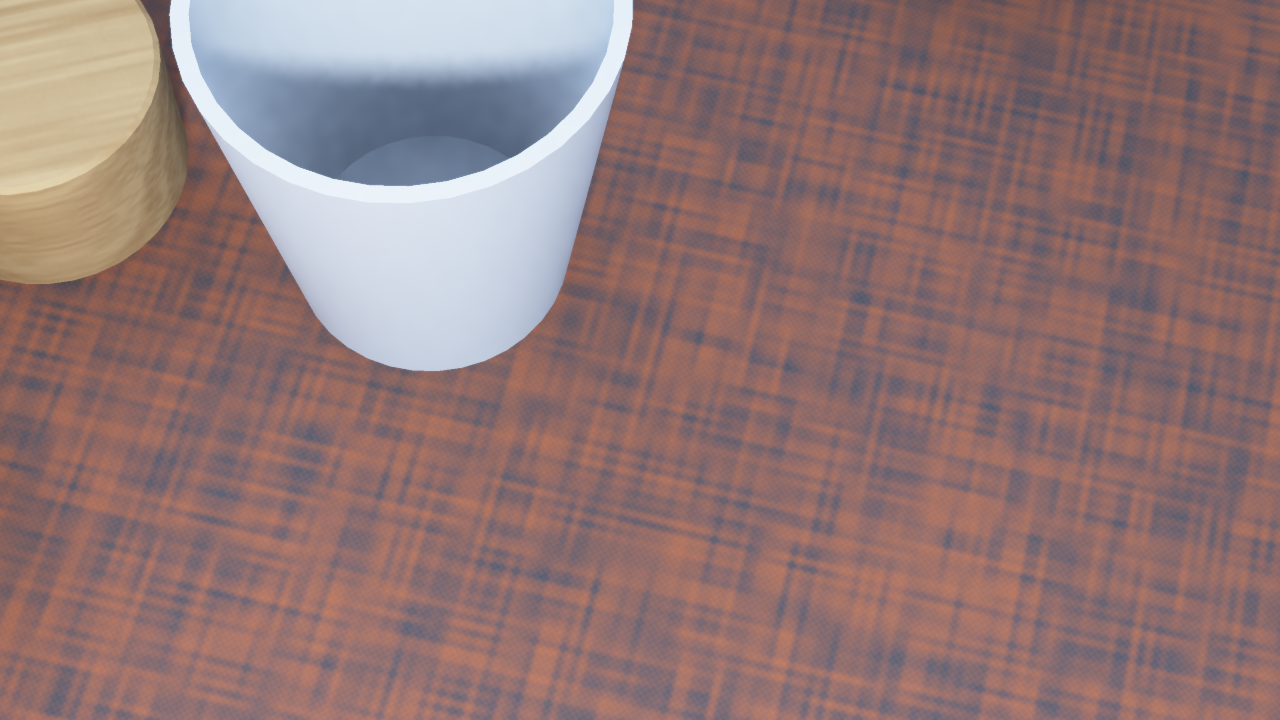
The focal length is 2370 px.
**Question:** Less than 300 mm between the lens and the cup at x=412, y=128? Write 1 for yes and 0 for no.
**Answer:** 0

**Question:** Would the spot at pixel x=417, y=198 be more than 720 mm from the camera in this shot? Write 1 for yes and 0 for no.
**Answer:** 0

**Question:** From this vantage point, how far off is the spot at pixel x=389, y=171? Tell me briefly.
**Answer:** 457 mm.

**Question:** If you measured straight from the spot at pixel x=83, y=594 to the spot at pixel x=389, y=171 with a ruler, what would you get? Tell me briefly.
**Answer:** About 99 mm.

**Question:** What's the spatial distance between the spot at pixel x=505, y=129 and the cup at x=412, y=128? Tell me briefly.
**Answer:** approx 19 mm

